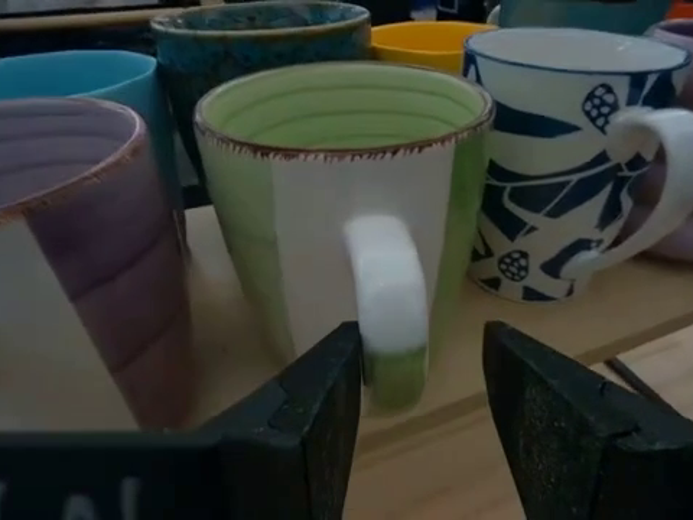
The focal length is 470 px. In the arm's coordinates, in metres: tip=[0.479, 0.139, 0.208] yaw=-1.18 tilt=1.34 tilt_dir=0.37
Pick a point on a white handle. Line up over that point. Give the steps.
White handle: pixel (377, 237)
Going straight down, the gripper lands at: (428, 345)
Error right in the image ≈ -0.013 m
Error up in the image ≈ 0.017 m
Image right, in the arm's axes = (cos(yaw), sin(yaw)) = (cos(-1.18), sin(-1.18)) = (0.381, -0.925)
Image up, in the arm's axes = (-sin(yaw), cos(yaw)) = (0.925, 0.381)
Move = error right × image right + error up × image up = -0.013 × (0.381, -0.925) + 0.017 × (0.925, 0.381) = (0.011, 0.019) m
New position = tip + move = (0.479, 0.139) + (0.011, 0.019) = (0.490, 0.158) m
Length of the move = √(0.011² + 0.019²) = 0.022 m
Lined up before moving (within 0.02 m)? 0.022 ≥ 0.02, so no
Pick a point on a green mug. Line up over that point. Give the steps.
Green mug: pixel (314, 230)
Going straight down, the gripper lands at: (428, 345)
Error right in the image ≈ -0.029 m
Error up in the image ≈ 0.024 m
Image right, in the arm's axes = (cos(yaw), sin(yaw)) = (cos(-1.18), sin(-1.18)) = (0.381, -0.925)
Image up, in the arm's axes = (-sin(yaw), cos(yaw)) = (0.925, 0.381)
Move = error right × image right + error up × image up = -0.029 × (0.381, -0.925) + 0.024 × (0.925, 0.381) = (0.011, 0.036) m
New position = tip + move = (0.479, 0.139) + (0.011, 0.036) = (0.490, 0.175) m
Length of the move = √(0.011² + 0.036²) = 0.038 m
Lined up before moving (within 0.02 m)? 0.038 ≥ 0.02, so no
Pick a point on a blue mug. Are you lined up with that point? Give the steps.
Blue mug: pixel (109, 74)
Going straight down, the gripper lands at: (428, 345)
Error right in the image ≈ -0.143 m
Error up in the image ≈ 0.152 m
Image right, in the arm's axes = (cos(yaw), sin(yaw)) = (cos(-1.18), sin(-1.18)) = (0.381, -0.925)
Image up, in the arm's axes = (-sin(yaw), cos(yaw)) = (0.925, 0.381)
Move = error right × image right + error up × image up = -0.143 × (0.381, -0.925) + 0.152 × (0.925, 0.381) = (0.086, 0.190) m
New position = tip + move = (0.479, 0.139) + (0.086, 0.190) = (0.565, 0.329) m
Length of the move = √(0.086² + 0.190²) = 0.209 m
Lined up (within 0.02 m)? 0.209 ≥ 0.02, so no
